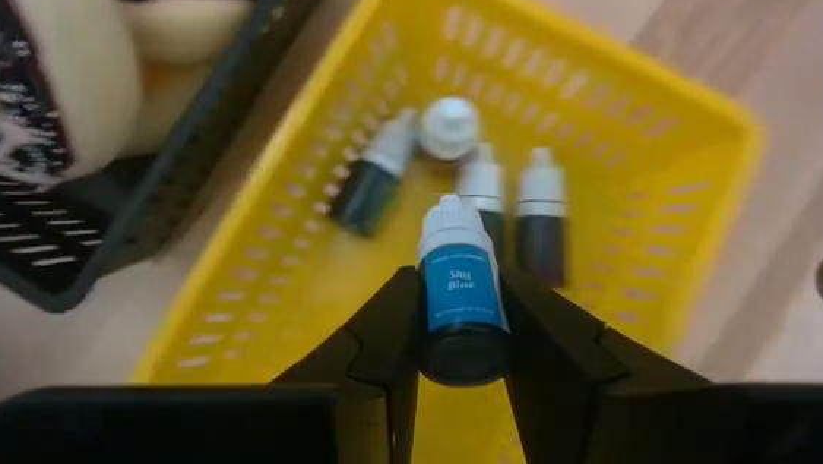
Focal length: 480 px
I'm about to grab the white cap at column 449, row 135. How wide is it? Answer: About 1.9 cm across.
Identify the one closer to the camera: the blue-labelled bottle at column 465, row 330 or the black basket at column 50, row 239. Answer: The blue-labelled bottle, by the look of it.
